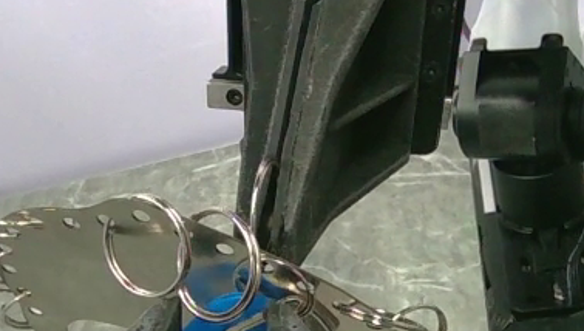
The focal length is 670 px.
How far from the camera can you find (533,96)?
1.384ft

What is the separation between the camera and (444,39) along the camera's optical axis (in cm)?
19.8

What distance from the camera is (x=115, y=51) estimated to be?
815 millimetres

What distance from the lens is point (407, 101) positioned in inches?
7.87

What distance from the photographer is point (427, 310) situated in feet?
1.63

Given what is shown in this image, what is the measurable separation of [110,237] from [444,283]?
404 mm

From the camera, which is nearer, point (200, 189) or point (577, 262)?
point (577, 262)

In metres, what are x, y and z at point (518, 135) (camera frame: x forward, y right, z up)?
(0.434, 0.142, 0.018)

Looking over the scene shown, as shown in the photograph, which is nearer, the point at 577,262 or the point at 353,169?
the point at 353,169

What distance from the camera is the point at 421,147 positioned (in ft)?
0.69

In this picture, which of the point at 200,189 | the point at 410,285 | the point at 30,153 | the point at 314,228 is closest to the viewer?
the point at 314,228

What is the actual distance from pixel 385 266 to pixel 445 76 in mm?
365

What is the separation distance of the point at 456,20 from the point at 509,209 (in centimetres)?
33.5

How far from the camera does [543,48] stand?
0.43m

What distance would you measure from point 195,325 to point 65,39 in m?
0.74

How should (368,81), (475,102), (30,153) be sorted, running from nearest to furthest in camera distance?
(368,81)
(475,102)
(30,153)

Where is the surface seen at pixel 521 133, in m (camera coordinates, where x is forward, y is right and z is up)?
(0.432, 0.144, 0.019)

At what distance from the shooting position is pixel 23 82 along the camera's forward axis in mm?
855

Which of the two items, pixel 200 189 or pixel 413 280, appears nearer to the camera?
pixel 413 280

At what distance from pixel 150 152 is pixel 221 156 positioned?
155mm

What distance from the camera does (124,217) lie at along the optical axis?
14.5 cm

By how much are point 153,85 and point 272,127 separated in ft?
2.32

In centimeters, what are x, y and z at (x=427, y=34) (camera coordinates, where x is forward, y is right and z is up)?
(19.7, 3.8, 3.7)
